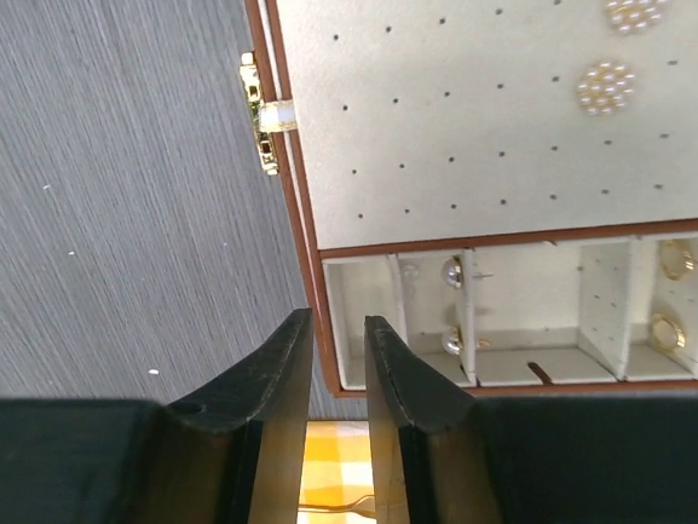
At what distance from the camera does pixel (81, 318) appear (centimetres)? 25.4 cm.
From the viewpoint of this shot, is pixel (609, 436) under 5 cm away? Yep.
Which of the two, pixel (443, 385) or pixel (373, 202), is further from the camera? Pixel (373, 202).
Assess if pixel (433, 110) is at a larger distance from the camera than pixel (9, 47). Nope.
